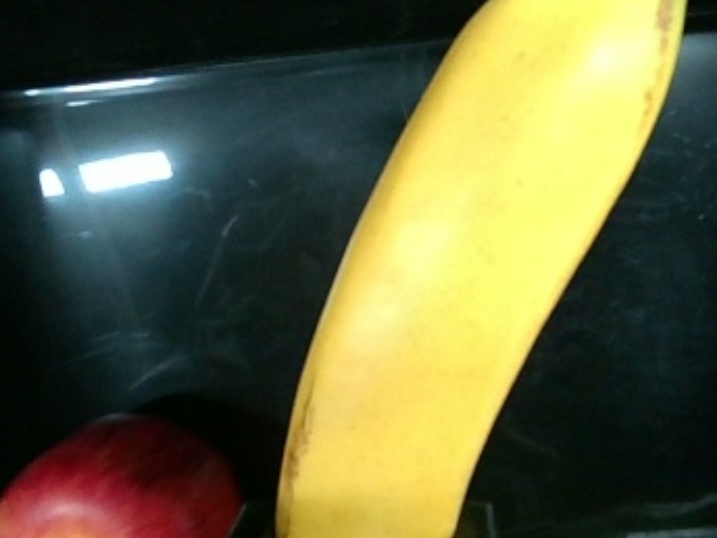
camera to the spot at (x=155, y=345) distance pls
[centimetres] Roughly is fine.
28 centimeters
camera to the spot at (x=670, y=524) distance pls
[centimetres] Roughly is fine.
27 centimeters
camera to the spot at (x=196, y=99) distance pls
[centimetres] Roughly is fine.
26 centimeters
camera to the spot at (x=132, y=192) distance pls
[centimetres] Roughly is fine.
27 centimeters
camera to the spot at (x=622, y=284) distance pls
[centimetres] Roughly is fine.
26 centimeters
